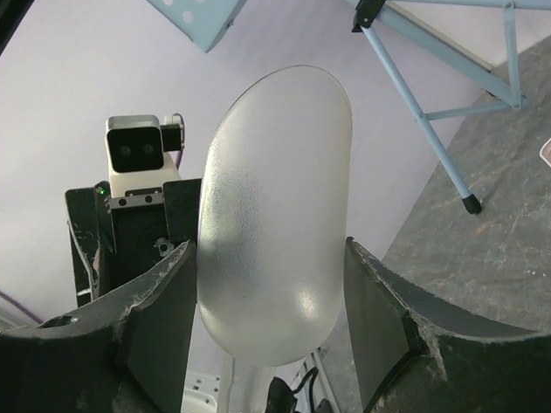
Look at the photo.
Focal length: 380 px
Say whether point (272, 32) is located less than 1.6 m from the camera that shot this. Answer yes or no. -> Yes.
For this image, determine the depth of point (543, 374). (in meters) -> Roughly 0.041 m.
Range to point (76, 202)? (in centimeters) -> Roughly 27.2 cm.
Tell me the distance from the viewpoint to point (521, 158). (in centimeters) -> Roughly 50.5 cm.
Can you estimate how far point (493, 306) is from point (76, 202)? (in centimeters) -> Roughly 41.4 cm.
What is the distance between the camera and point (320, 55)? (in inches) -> Roughly 33.0 in.
